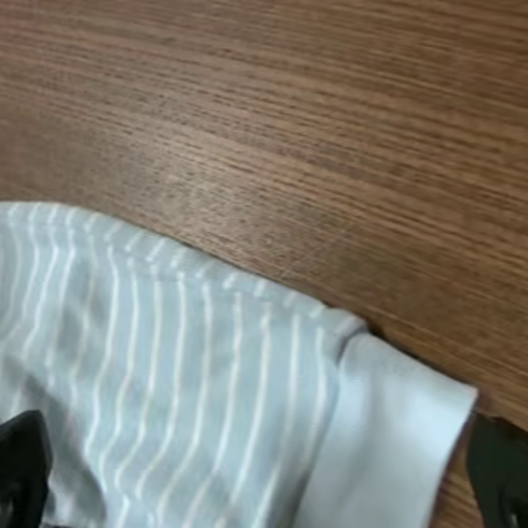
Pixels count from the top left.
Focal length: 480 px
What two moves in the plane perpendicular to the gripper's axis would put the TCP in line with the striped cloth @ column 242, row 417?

Left: 0.8 centimetres and down: 3.3 centimetres.

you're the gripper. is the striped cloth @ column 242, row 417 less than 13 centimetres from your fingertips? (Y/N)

Y.

